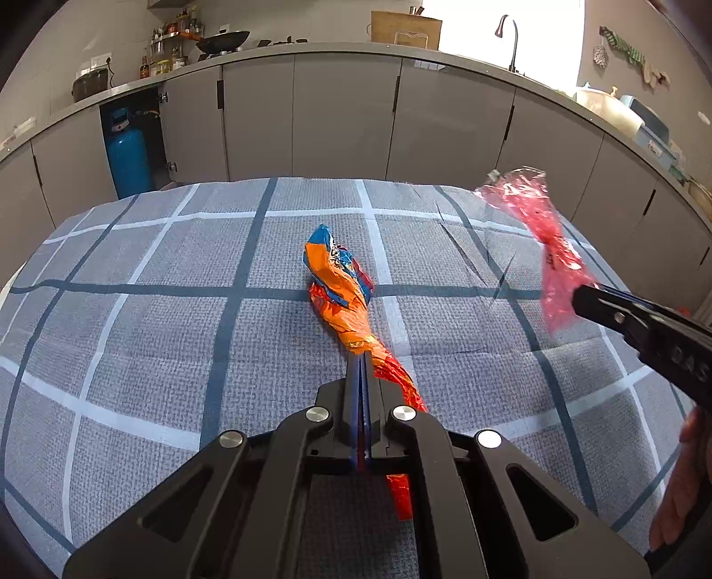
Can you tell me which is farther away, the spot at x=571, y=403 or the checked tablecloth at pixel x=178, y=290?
The checked tablecloth at pixel x=178, y=290 is the more distant one.
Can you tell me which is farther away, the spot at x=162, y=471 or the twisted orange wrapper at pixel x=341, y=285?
The twisted orange wrapper at pixel x=341, y=285 is the more distant one.
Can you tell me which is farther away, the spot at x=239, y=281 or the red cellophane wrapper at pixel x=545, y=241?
The spot at x=239, y=281 is the more distant one.
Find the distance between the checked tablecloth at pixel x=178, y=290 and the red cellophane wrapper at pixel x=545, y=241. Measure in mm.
It comes to 260 mm.
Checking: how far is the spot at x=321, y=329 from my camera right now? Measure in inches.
About 6 in.
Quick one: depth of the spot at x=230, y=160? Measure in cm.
116 cm from the camera.
